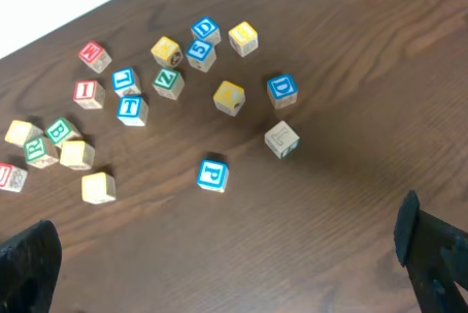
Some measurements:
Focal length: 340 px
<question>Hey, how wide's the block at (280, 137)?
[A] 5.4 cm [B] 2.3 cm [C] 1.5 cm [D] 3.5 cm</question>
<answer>[D]</answer>
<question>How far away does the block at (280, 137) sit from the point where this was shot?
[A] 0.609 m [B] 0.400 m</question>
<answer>[B]</answer>
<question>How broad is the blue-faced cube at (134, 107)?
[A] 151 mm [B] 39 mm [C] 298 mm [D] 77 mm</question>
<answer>[B]</answer>
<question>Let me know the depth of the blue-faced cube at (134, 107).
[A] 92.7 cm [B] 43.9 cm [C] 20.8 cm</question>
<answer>[B]</answer>
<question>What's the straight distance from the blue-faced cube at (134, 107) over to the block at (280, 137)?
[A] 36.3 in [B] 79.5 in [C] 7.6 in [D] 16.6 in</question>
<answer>[C]</answer>
